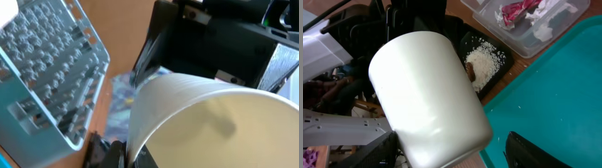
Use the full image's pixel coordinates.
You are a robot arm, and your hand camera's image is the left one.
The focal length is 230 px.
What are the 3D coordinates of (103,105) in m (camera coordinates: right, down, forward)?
(-0.170, 0.077, 0.846)

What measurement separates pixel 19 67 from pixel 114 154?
0.460 metres

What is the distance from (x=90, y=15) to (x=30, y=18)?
1.170ft

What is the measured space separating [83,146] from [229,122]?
543 mm

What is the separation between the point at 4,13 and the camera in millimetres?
343

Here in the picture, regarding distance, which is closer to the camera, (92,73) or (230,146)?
(230,146)

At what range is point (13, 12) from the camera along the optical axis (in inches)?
14.44

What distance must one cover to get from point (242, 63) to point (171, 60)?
0.206 ft

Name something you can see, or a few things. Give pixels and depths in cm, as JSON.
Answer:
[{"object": "cup wall", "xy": [235, 134], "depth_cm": 12.0}]

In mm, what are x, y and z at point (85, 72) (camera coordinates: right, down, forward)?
(-188, -35, 668)

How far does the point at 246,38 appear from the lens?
7.39 inches

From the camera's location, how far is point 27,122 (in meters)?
0.354

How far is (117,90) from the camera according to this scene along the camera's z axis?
106.2 cm

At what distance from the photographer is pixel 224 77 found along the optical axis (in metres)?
0.213

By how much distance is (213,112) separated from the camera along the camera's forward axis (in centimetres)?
12.3

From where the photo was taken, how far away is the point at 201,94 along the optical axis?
76 millimetres

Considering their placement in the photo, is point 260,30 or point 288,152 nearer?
point 288,152

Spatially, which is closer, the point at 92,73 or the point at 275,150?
the point at 275,150
